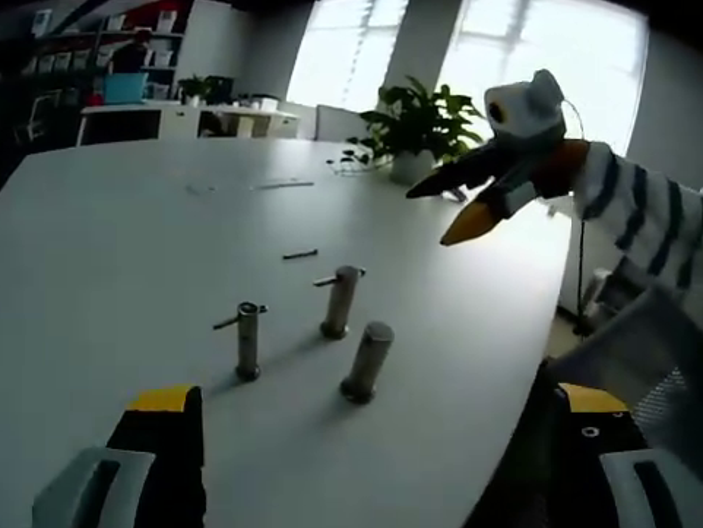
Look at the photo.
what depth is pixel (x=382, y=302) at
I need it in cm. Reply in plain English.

Somewhere near 34.4 cm.

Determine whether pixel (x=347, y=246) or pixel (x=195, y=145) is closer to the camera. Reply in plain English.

That's pixel (x=347, y=246).

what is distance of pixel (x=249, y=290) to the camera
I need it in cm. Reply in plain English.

30.4 cm from the camera.

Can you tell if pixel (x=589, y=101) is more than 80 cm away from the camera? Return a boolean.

True

